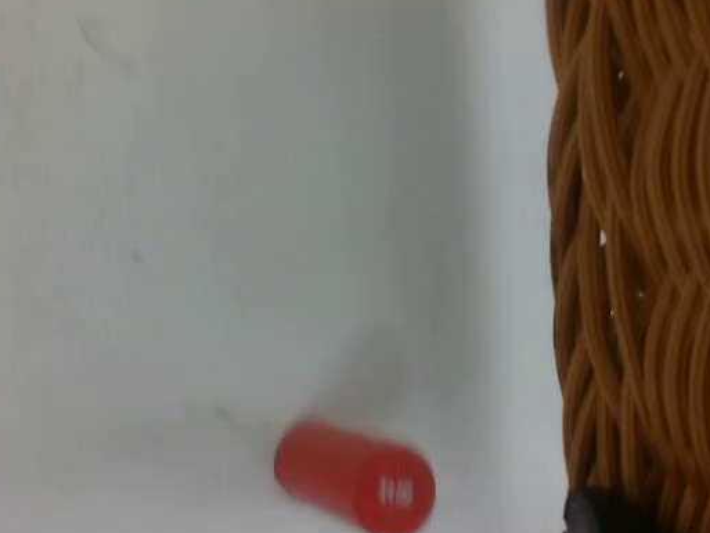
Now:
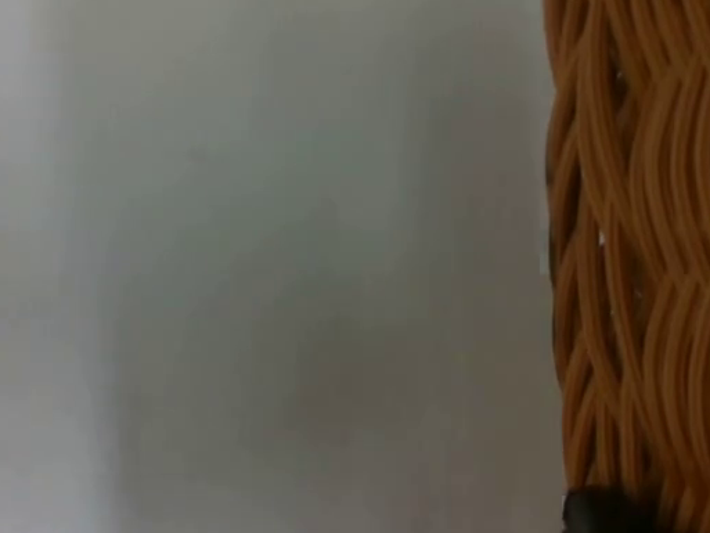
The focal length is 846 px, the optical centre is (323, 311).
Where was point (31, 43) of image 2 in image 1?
out of view
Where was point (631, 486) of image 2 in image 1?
on the gripper
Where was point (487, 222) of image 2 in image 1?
out of view
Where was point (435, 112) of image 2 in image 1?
out of view
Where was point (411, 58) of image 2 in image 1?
out of view
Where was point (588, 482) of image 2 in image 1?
on the gripper
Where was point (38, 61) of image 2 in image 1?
out of view
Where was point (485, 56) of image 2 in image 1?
out of view
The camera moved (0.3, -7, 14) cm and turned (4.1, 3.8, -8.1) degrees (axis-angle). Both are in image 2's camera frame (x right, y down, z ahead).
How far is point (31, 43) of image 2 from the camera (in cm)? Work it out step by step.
In image 1: out of view, so can't triangulate
Depth: about 15.6 cm
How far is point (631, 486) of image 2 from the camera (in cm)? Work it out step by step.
In image 1: it moves with the camera, so can't triangulate
Depth: about 12.5 cm
